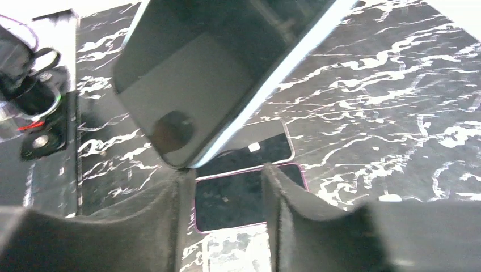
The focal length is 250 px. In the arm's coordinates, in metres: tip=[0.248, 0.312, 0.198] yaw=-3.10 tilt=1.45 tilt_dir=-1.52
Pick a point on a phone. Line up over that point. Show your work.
Phone: at (211, 53)
Spot straight below the gripper: (227, 167)
Offset right in the image ≈ 0.001 m
Offset up in the image ≈ 0.019 m
Image right, in the arm's axes = (cos(yaw), sin(yaw)) = (cos(-3.10), sin(-3.10)) = (-0.999, -0.042)
Image up, in the arm's axes = (-sin(yaw), cos(yaw)) = (0.042, -0.999)
Move = offset right × image right + offset up × image up = 0.001 × (-0.999, -0.042) + 0.019 × (0.042, -0.999) = (0.000, -0.019) m
New position = tip + move = (0.248, 0.312) + (0.000, -0.019) = (0.248, 0.293) m
Length of the move = √(0.000² + (-0.019)²) = 0.019 m
Lined up already (within 0.02 m)? 0.019 < 0.02, so yes
